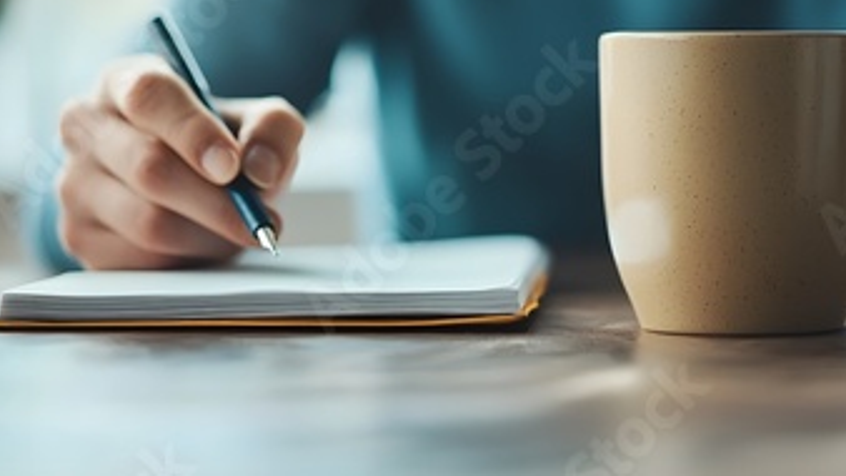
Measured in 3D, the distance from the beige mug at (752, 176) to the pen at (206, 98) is 0.279 meters.
